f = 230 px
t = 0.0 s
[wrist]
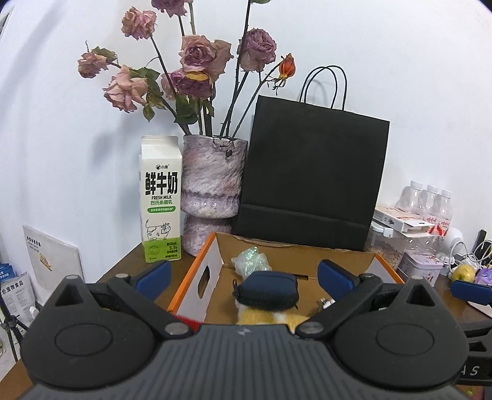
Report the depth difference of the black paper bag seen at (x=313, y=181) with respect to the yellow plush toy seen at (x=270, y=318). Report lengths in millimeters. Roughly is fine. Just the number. 165
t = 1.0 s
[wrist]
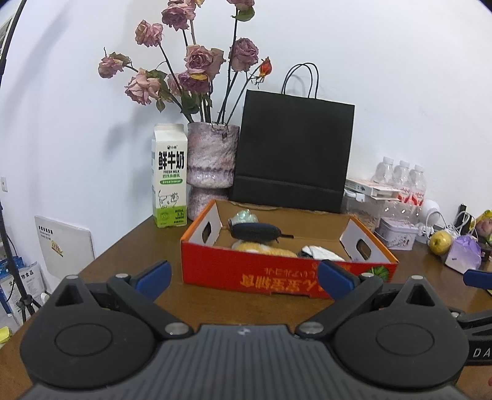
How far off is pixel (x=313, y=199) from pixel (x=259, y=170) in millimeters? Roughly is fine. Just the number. 138
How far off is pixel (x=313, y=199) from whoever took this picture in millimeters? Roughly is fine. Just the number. 501
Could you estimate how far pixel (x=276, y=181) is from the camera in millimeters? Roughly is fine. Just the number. 506
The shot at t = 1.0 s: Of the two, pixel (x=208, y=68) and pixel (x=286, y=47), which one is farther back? pixel (x=286, y=47)
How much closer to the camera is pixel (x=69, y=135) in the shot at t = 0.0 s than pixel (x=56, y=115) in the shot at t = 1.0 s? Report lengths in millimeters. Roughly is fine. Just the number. 82
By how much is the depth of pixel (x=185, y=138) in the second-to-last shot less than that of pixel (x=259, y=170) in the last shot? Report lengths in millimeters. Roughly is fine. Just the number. 106
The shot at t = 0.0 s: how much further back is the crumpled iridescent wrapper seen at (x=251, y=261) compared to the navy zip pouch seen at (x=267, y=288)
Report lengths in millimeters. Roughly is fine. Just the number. 137
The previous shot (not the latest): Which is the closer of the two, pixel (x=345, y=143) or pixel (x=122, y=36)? pixel (x=345, y=143)
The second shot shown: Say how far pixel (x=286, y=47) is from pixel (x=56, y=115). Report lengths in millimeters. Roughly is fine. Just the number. 854
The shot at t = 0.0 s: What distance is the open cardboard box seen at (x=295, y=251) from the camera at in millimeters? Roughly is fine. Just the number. 407
